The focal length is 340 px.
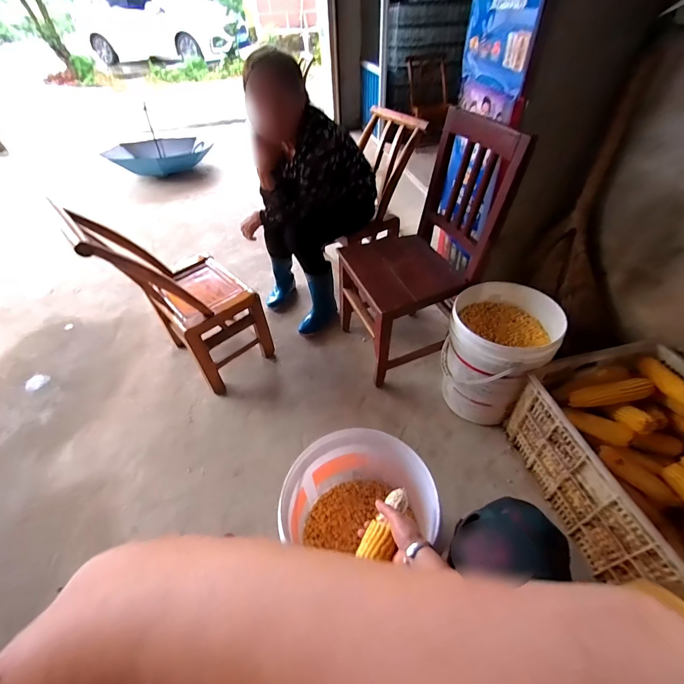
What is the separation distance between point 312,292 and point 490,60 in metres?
0.934

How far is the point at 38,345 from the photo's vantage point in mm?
1461

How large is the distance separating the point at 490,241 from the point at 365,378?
24.48 inches

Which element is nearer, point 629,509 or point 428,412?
point 629,509

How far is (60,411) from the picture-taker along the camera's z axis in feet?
4.054

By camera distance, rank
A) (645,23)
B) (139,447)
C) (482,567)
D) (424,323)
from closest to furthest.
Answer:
(482,567) → (645,23) → (139,447) → (424,323)

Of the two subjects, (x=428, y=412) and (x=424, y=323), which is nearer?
(x=428, y=412)

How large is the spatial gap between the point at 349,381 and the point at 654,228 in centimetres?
101.9

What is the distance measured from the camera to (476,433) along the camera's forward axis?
1.111 meters

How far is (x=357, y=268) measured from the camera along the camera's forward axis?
1.077 m

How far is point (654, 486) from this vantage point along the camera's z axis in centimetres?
84.9

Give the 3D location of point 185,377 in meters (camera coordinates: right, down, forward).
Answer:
(-0.615, 0.138, 1.345)

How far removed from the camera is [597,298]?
1.159 meters

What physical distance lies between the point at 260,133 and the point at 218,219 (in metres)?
1.285

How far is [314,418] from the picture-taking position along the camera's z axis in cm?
117.0

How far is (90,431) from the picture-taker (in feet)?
3.849

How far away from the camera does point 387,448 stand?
2.573 feet

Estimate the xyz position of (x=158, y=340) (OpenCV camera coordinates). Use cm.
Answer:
(-78.4, -0.7, 146.3)

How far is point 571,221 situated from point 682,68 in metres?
0.432

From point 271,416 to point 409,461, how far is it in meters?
0.604

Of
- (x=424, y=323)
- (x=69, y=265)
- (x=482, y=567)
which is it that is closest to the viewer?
(x=482, y=567)

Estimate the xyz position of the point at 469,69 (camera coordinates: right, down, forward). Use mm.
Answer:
(415, -888, 1116)

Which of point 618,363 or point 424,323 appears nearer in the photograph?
point 618,363
